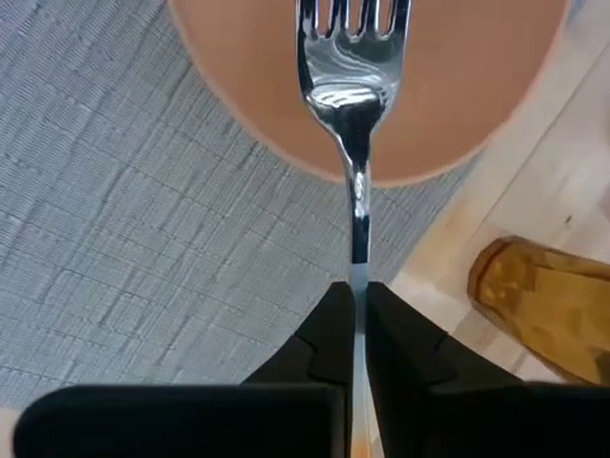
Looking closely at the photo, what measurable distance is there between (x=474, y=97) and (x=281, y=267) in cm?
12.8

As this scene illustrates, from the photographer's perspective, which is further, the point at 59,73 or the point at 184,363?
the point at 184,363

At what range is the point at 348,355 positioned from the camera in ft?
0.220

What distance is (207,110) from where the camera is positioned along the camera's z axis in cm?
18.8

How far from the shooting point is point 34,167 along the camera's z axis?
0.561 ft

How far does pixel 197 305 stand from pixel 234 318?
0.022m

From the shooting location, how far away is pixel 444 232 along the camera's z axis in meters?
0.264

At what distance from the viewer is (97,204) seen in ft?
0.603

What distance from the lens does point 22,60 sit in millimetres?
158

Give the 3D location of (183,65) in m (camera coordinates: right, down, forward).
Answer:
(-0.052, -0.070, 0.179)

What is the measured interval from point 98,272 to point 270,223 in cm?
8.4

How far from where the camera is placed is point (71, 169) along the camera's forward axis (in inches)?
6.93

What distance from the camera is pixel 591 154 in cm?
29.4

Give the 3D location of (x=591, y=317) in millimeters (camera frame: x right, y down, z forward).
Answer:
(158, 49, 218)

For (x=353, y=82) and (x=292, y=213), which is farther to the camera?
(x=292, y=213)

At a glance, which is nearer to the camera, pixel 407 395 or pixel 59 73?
pixel 407 395

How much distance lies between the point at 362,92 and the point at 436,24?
10.9 cm

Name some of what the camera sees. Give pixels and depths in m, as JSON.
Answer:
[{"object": "bowl", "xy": [446, 102], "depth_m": 0.167}]
